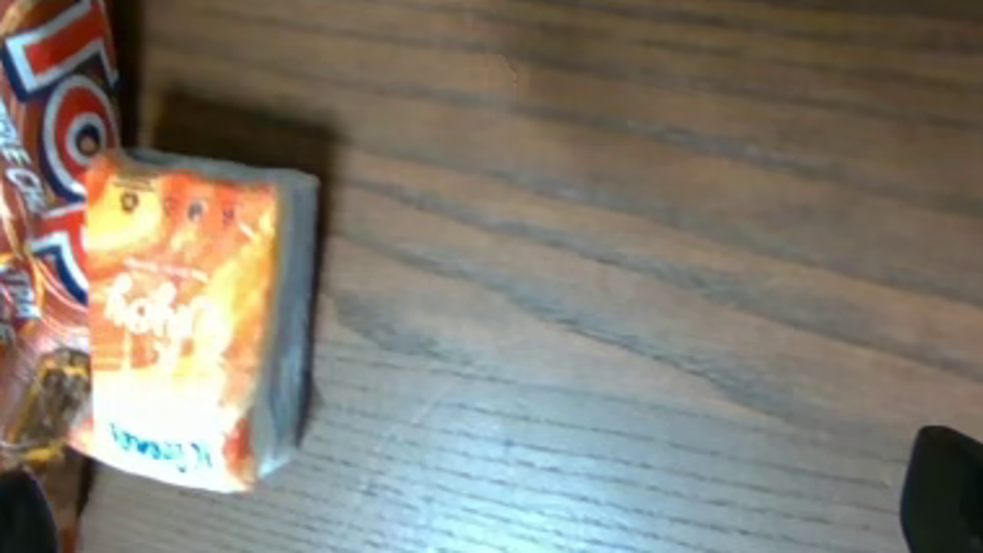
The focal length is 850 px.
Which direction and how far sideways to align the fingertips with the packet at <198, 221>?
5.7 centimeters left or so.
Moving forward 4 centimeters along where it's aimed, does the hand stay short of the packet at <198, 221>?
yes
